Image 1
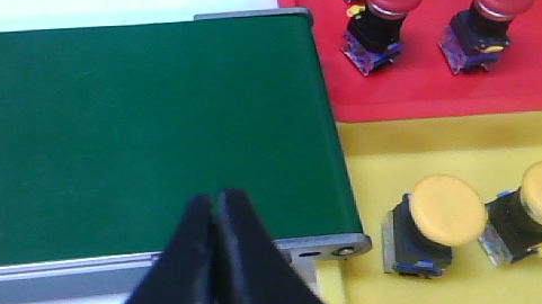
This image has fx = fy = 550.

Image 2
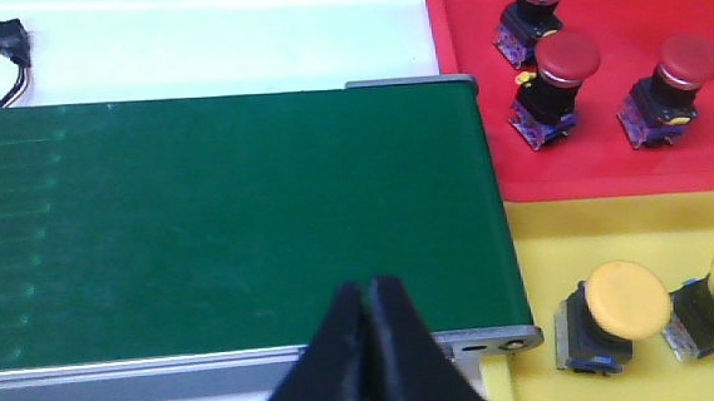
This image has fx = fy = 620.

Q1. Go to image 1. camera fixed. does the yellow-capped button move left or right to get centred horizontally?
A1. left

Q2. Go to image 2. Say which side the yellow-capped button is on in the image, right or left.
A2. right

